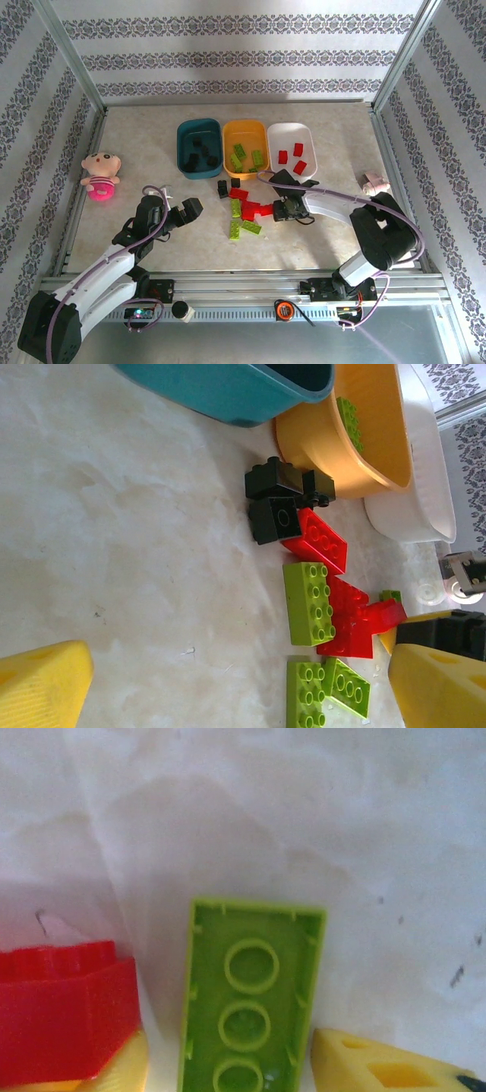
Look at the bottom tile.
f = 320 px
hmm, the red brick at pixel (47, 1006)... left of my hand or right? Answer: left
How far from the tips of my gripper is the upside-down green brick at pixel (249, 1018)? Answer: approximately 1.1 centimeters
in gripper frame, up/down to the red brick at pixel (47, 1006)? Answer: 3.4 centimeters up
